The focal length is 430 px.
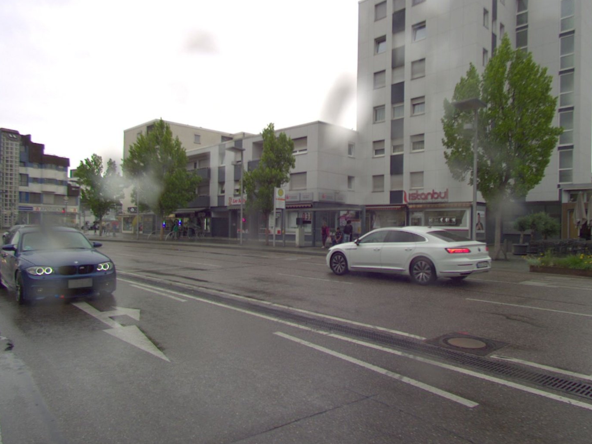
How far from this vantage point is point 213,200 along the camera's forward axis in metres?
42.9

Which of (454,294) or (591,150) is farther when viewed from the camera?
(591,150)

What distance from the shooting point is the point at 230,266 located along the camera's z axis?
15.8 meters

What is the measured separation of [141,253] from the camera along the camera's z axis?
23578mm

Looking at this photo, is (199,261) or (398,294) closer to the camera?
(398,294)

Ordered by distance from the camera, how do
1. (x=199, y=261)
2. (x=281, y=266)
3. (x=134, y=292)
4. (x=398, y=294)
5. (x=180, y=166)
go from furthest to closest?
1. (x=180, y=166)
2. (x=199, y=261)
3. (x=281, y=266)
4. (x=398, y=294)
5. (x=134, y=292)

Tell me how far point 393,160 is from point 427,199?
421cm

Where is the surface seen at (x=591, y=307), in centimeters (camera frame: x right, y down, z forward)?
(527, 149, 771)

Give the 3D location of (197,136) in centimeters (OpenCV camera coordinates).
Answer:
(-1373, -1153, 5994)

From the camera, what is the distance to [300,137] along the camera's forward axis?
34289mm

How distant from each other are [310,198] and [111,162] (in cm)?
2991

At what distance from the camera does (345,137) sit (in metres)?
35.4

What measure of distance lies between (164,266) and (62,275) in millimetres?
7243

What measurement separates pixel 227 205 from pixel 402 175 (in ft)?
55.3

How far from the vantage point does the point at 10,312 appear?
7.44 meters

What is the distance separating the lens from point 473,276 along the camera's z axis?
381 inches

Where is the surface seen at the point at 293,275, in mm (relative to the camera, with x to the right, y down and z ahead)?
(-78, 1556, 12925)

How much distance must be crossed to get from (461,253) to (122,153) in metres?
61.2

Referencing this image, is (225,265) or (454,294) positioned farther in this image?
(225,265)

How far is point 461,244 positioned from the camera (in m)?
10.0

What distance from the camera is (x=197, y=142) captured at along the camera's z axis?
60.1 metres

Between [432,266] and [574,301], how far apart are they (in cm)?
299

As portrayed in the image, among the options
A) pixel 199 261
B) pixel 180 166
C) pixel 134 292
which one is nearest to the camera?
pixel 134 292
